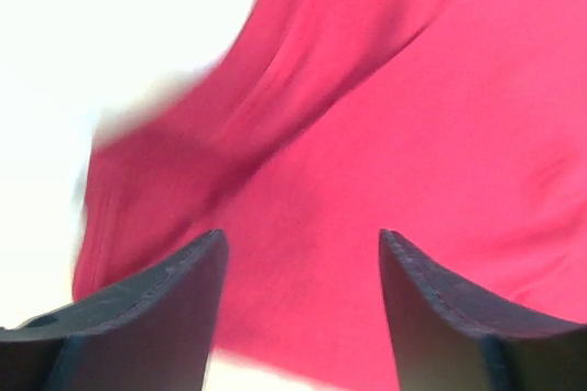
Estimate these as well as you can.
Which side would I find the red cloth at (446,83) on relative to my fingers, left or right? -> right
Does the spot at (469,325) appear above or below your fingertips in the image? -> below
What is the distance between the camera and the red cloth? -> 0.238m
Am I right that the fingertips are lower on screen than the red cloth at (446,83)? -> yes
